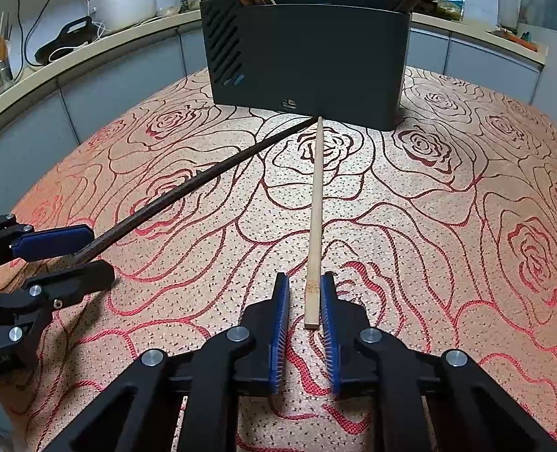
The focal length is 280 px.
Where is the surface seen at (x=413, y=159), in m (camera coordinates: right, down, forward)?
(0.109, -0.054, 0.203)

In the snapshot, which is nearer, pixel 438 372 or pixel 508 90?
pixel 438 372

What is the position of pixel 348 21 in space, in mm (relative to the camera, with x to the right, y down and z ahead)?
(53, -167, 176)

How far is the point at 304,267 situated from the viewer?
141mm

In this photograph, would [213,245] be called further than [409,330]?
Yes

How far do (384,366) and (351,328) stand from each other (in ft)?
0.068

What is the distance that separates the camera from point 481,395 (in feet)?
0.145

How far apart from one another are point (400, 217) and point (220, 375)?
0.456 feet

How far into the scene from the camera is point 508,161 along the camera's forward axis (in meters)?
0.200

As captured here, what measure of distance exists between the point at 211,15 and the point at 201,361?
0.298m

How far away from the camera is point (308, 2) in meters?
0.207

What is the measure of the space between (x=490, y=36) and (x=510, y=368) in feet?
3.552

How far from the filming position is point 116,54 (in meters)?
0.543

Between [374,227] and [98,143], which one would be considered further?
[98,143]

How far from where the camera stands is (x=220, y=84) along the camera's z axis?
28.2 centimetres

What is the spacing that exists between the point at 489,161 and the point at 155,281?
0.286 m

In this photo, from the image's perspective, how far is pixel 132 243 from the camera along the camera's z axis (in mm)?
160

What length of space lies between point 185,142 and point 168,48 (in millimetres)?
703

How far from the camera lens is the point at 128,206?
0.185 metres

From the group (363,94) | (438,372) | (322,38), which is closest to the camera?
(438,372)

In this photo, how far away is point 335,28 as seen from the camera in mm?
185

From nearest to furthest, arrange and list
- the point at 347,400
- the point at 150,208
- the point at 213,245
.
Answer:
1. the point at 347,400
2. the point at 213,245
3. the point at 150,208

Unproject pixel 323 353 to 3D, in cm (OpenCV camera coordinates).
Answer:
(1.8, 5.5, 10.9)
